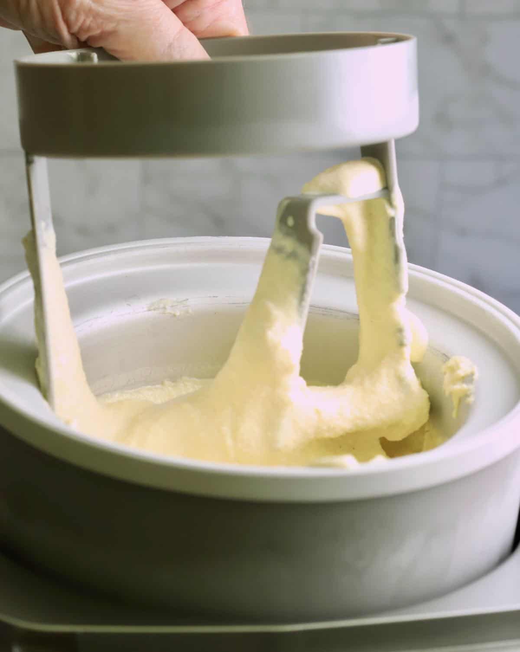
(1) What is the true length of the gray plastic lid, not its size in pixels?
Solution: 12.8 centimeters.
